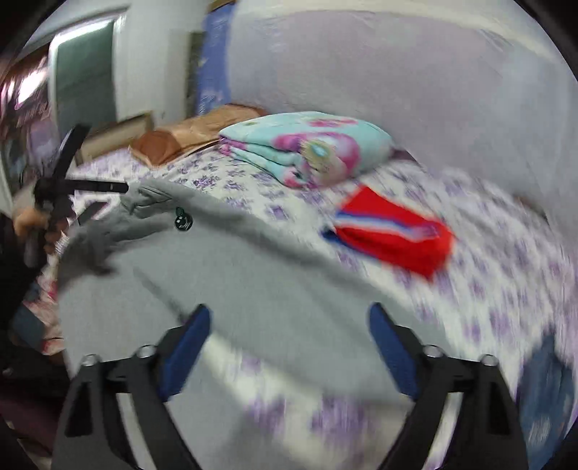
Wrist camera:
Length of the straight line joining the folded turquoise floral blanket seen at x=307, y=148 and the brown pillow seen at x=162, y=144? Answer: Around 51.6 centimetres.
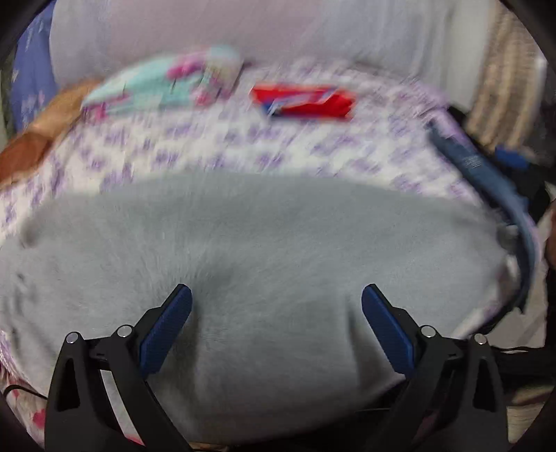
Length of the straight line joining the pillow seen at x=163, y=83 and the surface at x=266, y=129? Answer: Around 30.6 centimetres.
